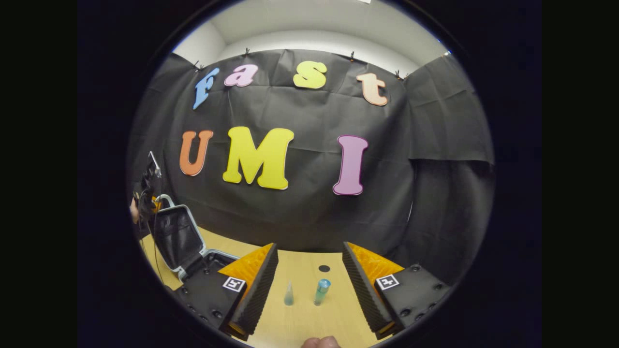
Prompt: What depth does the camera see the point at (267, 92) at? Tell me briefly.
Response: 71.9 centimetres or so.

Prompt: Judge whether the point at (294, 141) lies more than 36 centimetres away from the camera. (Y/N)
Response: Y.

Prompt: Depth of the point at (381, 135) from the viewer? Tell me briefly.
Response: Roughly 76.4 centimetres from the viewpoint.

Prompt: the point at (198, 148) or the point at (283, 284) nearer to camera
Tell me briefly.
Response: Looks like the point at (283, 284).

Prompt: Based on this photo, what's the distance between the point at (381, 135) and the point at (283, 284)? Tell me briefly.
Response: About 96.5 centimetres apart.

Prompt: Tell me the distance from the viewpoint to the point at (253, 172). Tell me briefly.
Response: 77.5 centimetres, roughly.

